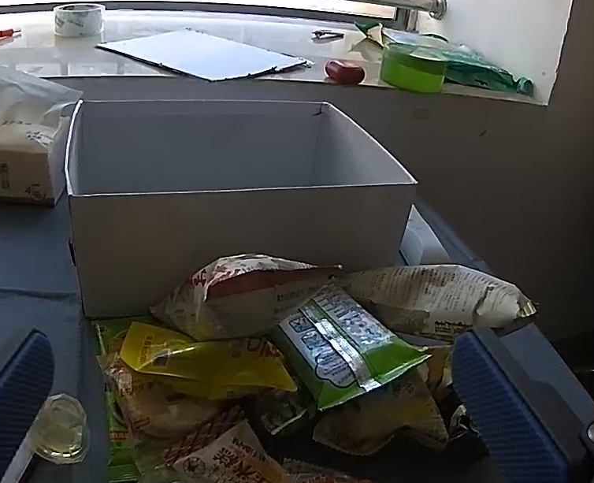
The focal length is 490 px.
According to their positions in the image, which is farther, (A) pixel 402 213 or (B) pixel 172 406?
(A) pixel 402 213

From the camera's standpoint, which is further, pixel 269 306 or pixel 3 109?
pixel 3 109

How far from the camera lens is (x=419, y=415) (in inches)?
11.59

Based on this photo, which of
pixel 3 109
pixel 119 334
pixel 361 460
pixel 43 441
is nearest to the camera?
pixel 43 441

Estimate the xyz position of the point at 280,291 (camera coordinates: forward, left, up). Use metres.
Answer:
(0.277, 0.009, -0.029)

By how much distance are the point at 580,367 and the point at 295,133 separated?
3.766 feet

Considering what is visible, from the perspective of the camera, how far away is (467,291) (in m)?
0.34

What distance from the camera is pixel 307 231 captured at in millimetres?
404

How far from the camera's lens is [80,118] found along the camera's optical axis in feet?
1.52

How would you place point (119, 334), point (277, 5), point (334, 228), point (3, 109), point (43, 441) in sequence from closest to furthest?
point (43, 441), point (119, 334), point (334, 228), point (3, 109), point (277, 5)

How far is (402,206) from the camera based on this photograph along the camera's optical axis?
0.43 meters

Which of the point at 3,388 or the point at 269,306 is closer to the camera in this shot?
the point at 3,388

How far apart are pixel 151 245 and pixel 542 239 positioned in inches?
34.76

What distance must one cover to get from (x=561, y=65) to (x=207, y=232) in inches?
27.91

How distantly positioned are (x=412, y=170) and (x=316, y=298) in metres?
0.46

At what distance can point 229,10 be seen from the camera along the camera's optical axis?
1.05 m

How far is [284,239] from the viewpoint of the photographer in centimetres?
40.1

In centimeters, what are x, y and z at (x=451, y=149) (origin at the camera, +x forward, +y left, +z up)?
(76.0, -25.6, 14.6)

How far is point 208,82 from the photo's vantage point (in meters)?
0.57

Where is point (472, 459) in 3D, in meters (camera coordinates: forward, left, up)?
(0.308, -0.127, -0.158)

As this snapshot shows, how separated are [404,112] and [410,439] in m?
0.50

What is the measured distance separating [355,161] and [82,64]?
397 millimetres

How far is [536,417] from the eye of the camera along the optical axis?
3.12 inches
